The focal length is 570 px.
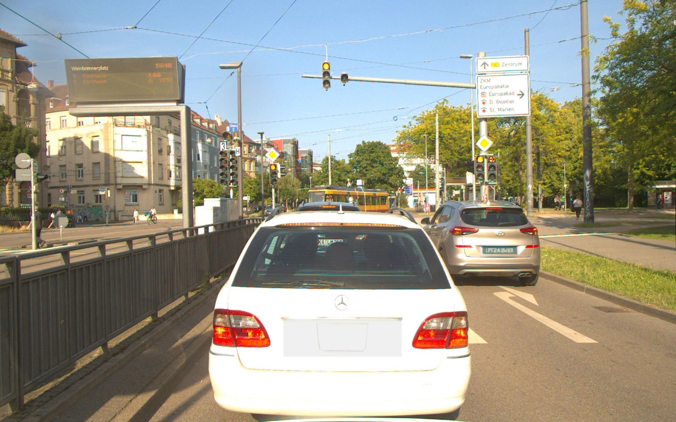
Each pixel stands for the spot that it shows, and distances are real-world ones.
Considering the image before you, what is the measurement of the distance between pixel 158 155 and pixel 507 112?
66687mm

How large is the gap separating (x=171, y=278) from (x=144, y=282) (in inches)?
43.6

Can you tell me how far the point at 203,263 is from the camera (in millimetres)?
8864

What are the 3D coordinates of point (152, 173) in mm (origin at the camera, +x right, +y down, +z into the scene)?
(-25513, -4365, 75826)

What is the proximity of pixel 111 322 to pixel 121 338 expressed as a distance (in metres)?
0.53

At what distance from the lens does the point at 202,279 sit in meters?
8.79

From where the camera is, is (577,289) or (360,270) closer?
(360,270)

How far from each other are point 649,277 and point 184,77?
8797 mm

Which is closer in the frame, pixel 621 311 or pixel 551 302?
pixel 621 311

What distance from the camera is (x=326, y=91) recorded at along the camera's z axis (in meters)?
19.4

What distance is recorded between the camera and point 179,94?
27.8 feet

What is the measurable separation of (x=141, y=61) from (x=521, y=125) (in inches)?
1814

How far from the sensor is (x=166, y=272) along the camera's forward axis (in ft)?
22.7

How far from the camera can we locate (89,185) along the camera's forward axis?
74.8 m

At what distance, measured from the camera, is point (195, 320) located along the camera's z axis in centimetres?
700

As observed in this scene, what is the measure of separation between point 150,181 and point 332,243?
252ft

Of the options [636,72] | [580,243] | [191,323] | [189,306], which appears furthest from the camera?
[636,72]

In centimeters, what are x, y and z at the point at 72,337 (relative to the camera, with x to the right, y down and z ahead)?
(-204, 93, 428)

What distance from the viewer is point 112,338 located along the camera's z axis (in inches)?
201

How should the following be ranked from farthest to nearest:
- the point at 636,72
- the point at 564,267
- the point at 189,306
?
the point at 636,72
the point at 564,267
the point at 189,306

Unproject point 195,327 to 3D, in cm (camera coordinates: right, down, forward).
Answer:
(-174, 134, 665)

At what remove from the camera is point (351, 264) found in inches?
139
